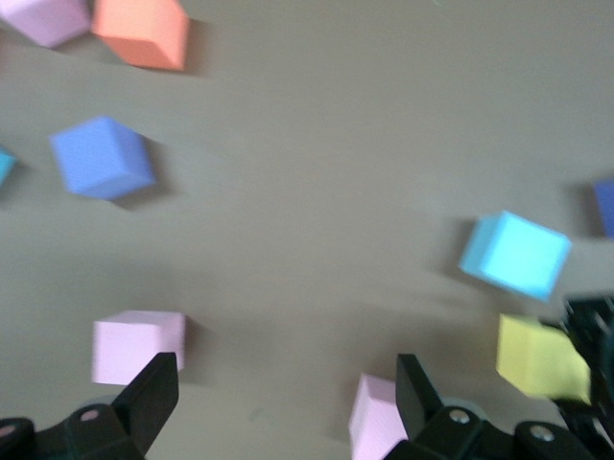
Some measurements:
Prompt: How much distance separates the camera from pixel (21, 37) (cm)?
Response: about 43.1 cm

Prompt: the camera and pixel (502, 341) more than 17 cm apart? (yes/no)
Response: yes

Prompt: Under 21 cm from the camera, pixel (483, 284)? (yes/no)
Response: no

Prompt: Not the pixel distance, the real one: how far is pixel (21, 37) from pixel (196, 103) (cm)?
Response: about 22.5 cm

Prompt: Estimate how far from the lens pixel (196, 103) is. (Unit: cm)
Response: about 41.4 cm

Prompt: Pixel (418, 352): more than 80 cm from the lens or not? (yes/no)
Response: no

